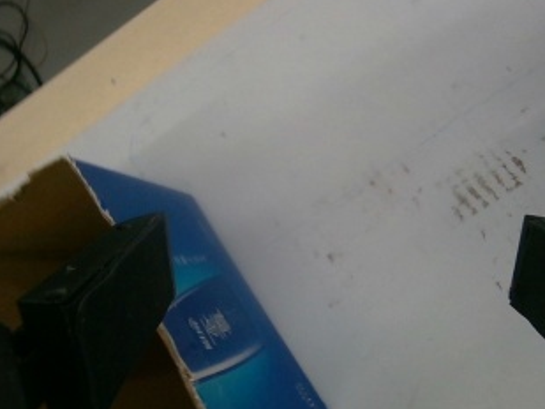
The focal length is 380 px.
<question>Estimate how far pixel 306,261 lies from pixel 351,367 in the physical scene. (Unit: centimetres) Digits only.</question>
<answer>10.1</answer>
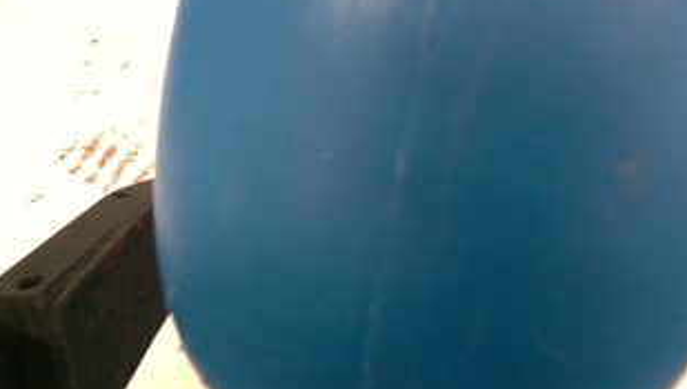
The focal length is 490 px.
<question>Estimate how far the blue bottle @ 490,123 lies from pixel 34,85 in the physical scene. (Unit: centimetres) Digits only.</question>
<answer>29.2</answer>
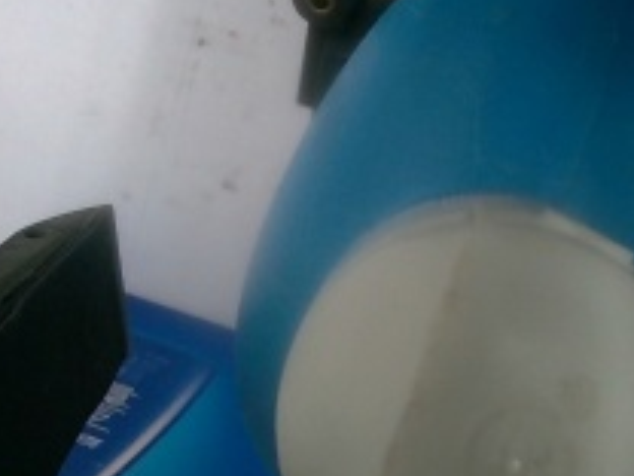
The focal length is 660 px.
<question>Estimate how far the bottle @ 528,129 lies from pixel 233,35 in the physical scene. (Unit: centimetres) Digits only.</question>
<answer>30.2</answer>
